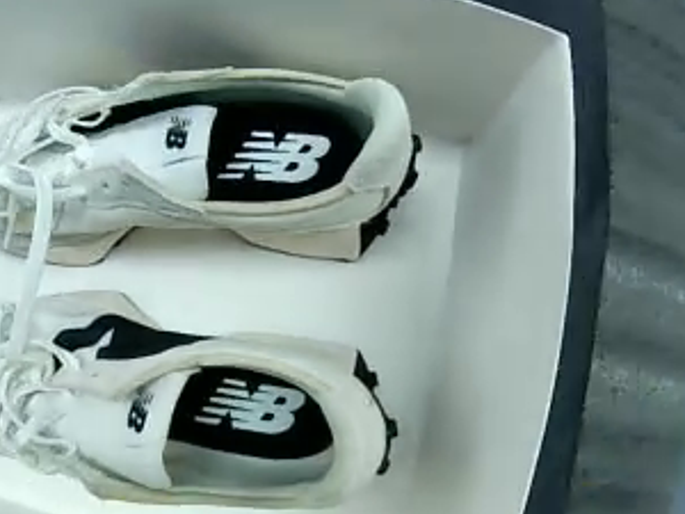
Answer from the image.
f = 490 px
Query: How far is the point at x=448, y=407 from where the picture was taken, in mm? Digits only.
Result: 247
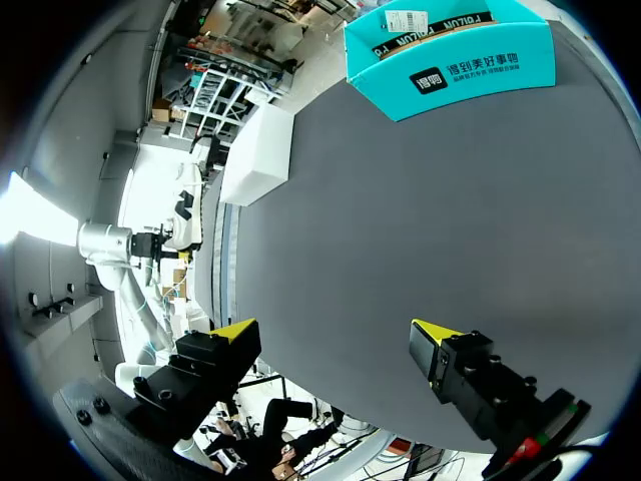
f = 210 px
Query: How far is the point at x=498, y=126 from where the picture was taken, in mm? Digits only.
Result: 238
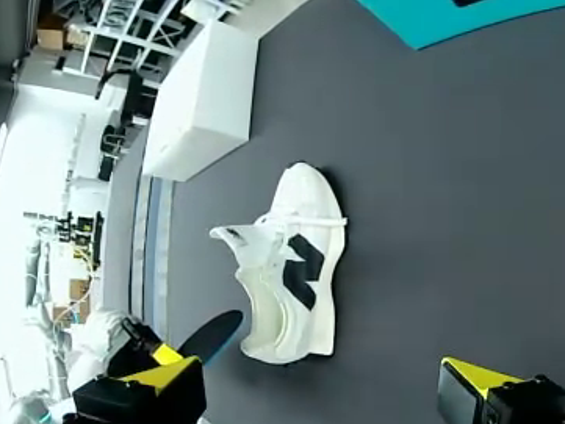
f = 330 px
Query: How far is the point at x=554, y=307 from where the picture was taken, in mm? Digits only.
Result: 224
